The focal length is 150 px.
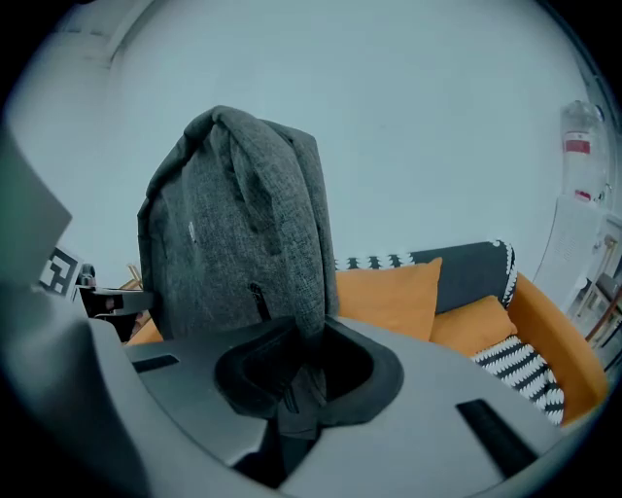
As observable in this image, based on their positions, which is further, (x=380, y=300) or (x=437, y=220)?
(x=437, y=220)

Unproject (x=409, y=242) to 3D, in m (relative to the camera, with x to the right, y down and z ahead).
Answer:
(0.326, -0.012, 0.431)

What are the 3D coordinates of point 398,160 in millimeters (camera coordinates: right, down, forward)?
(266, -257, 368)

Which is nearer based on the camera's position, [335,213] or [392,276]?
[392,276]

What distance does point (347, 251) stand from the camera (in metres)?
0.49

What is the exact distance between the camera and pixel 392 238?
1.449ft

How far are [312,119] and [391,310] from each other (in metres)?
0.58

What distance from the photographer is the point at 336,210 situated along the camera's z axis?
45.2cm

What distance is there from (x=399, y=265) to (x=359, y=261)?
0.422 ft

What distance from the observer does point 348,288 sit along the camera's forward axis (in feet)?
1.13

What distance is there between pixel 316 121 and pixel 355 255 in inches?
18.02

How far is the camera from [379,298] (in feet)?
1.02

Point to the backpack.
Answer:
(243, 233)

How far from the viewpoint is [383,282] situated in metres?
0.33

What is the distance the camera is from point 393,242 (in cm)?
44.4

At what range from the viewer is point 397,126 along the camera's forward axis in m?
0.34

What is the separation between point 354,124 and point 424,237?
1.398ft
